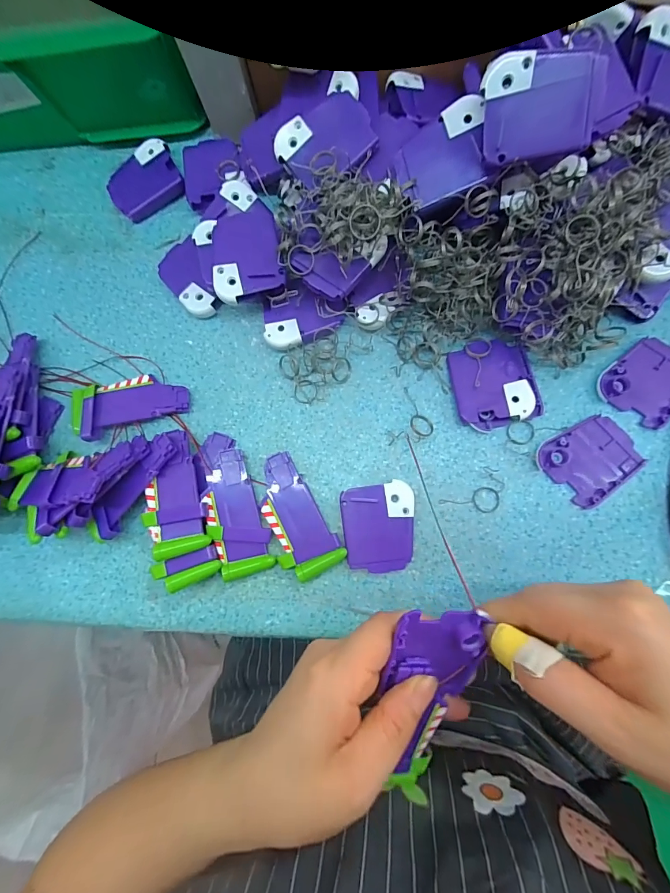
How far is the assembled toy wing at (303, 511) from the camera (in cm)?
28.2
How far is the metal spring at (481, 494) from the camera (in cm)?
27.7
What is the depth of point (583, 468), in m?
0.271
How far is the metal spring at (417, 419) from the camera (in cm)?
28.9
